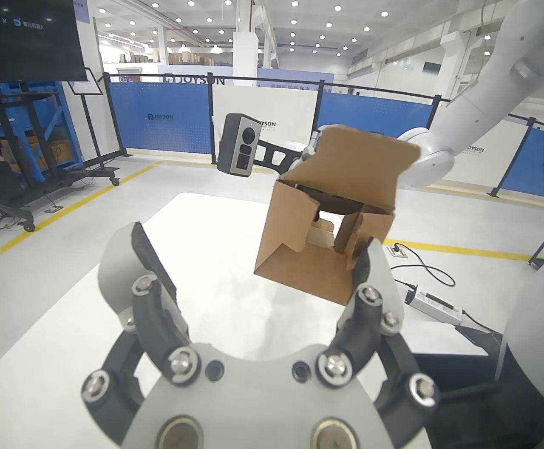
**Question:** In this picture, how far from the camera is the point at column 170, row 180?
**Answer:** Roughly 250.3 centimeters.

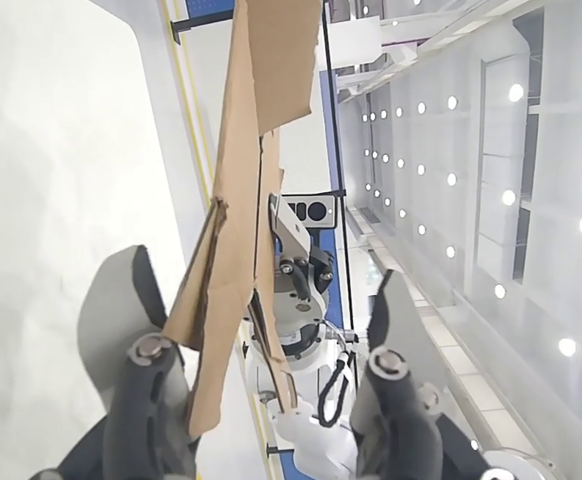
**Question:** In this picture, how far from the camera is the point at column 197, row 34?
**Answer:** Roughly 280.8 centimeters.

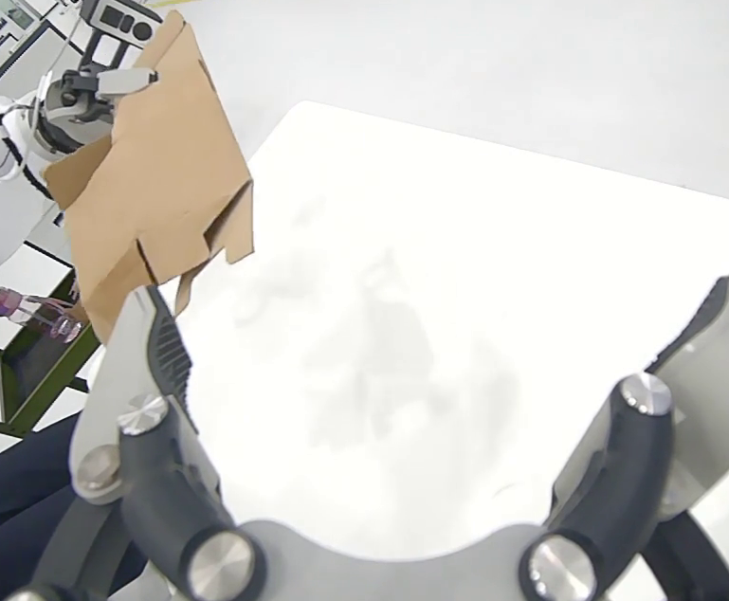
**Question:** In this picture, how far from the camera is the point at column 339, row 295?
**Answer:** Roughly 53.7 centimeters.

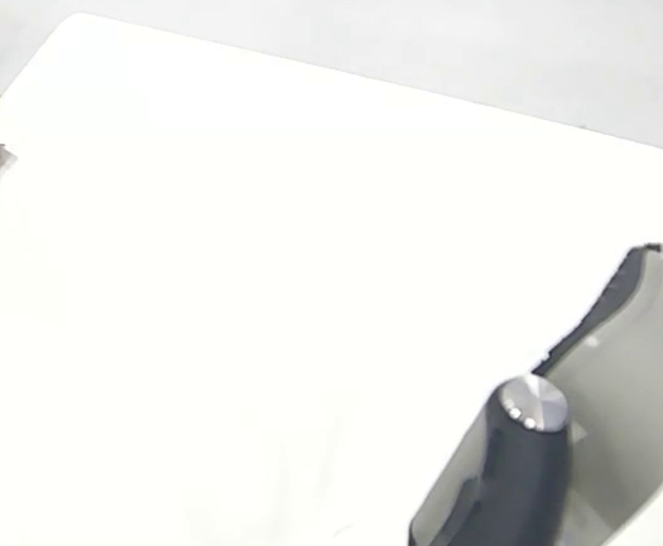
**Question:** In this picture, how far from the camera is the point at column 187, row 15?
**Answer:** Roughly 162.5 centimeters.

